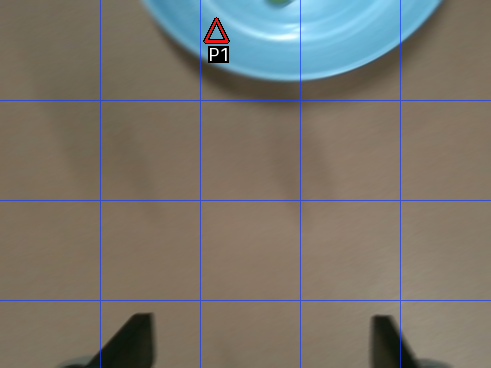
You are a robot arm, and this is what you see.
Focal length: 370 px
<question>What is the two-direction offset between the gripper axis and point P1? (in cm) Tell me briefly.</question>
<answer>Getting the TCP in line with point P1 takes 3.1 cm left and 15.5 cm up.</answer>
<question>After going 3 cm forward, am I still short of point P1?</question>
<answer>yes</answer>
